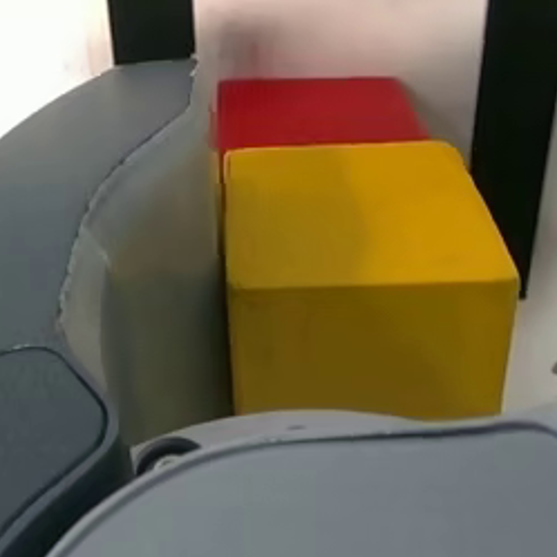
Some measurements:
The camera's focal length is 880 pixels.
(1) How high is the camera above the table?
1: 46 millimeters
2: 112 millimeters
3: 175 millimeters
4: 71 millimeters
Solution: 3: 175 millimeters
